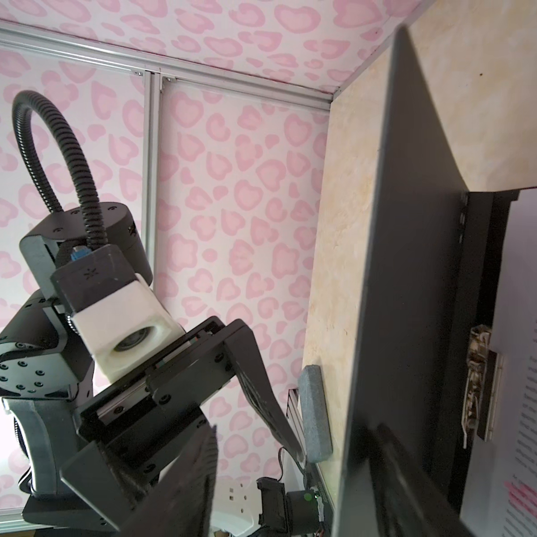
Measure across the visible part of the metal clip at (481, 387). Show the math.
True size ≈ 8.4 cm
Edges: (477, 434), (487, 326)
Apparent size = √((487 − 477)² + (434 − 326)²) = 108 px
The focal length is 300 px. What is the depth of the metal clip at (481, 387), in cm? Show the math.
Depth = focal length × true size ÷ apparent size = 300 × 8.4 ÷ 108 = 23.3 cm
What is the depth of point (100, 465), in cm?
15.5
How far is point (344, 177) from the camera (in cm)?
57.3
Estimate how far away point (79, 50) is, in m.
0.607
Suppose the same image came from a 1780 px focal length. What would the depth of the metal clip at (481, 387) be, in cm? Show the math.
Depth = focal length × true size ÷ apparent size = 1780 × 8.4 ÷ 108 = 138.4 cm
